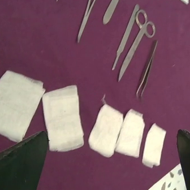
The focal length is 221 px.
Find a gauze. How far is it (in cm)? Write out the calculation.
Position in the image: (110, 129)
Edges: (98, 152), (115, 110)
Apparent size = √((115 − 98)² + (152 − 110)²) = 45 px
Real size ≈ 6.6 cm
Depth = focal length × real size / apparent size = 221 × 6.6 / 45 = 32.4 cm
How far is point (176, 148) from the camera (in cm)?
44.8
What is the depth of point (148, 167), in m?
0.390
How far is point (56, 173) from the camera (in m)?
0.272
